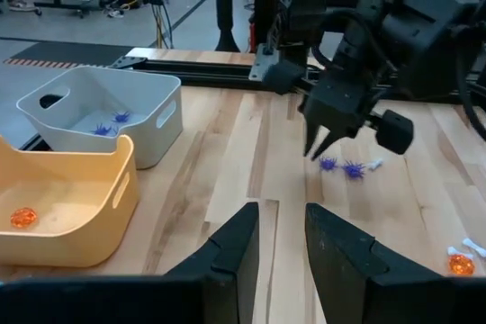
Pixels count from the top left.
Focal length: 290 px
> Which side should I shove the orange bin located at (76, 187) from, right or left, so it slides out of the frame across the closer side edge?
right
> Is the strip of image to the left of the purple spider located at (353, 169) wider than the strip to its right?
yes
